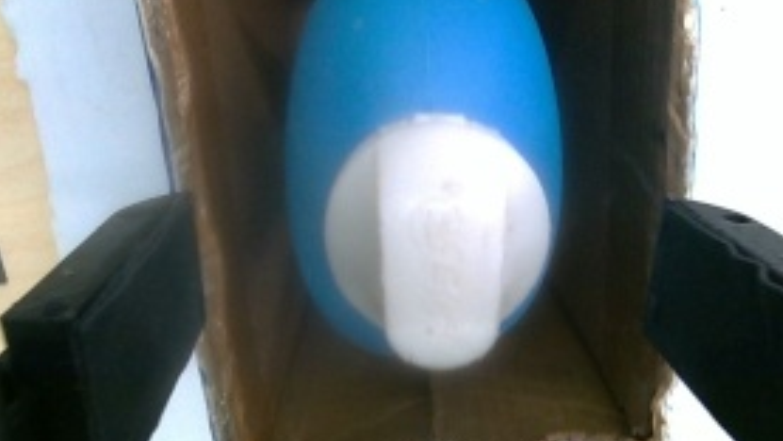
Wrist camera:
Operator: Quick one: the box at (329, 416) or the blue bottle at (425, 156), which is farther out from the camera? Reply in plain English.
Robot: Ranking the blue bottle at (425, 156) and the box at (329, 416) by depth, the farther comes out as the box.
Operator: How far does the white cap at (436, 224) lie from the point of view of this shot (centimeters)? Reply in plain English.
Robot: The estimated depth of the white cap at (436, 224) from the camera is 7.9 cm.
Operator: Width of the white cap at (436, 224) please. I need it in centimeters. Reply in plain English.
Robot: The breadth of the white cap at (436, 224) is about 3.2 cm.
